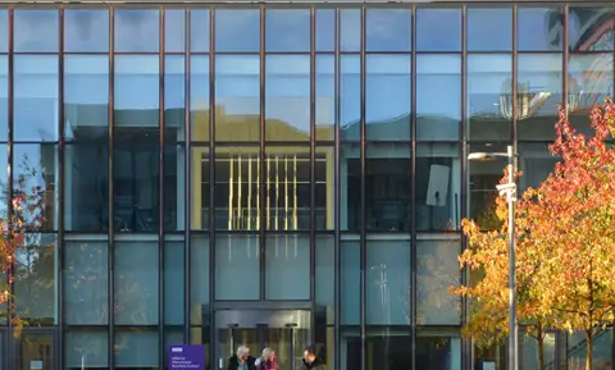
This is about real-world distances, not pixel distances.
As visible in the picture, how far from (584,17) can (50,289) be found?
15947 millimetres

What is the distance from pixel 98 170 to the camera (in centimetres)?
4005

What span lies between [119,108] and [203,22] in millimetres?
3236

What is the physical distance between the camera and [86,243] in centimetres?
3980

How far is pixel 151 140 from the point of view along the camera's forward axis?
1585 inches

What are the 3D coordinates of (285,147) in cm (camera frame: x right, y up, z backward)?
(-60, 99, -4034)

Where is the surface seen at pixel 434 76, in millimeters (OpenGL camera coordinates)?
(3399, 2905, -40264)

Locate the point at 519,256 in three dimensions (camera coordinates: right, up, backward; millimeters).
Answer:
(4695, -1589, -33479)

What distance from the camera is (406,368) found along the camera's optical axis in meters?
39.8

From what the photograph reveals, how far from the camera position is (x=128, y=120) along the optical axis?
40285 mm

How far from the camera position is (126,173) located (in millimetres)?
40159

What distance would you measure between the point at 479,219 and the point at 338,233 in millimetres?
3747

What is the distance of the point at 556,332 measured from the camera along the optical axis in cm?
3961

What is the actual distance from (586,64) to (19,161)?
15268mm

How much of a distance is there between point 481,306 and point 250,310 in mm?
6085

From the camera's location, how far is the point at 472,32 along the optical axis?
132ft

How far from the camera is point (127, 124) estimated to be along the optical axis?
132 ft

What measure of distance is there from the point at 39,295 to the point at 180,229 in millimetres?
4086
